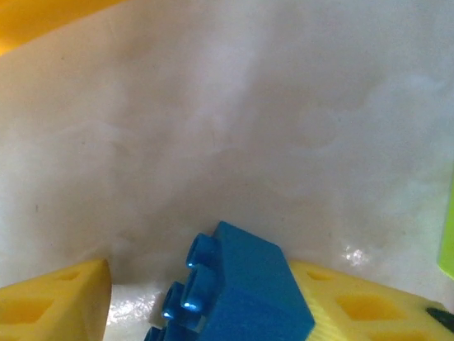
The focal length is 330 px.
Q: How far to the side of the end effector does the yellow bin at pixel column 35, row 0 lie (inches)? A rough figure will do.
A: Best guess: 1 in to the left.
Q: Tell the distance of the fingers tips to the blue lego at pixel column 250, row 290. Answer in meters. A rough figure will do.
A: Estimated at 0.03 m.
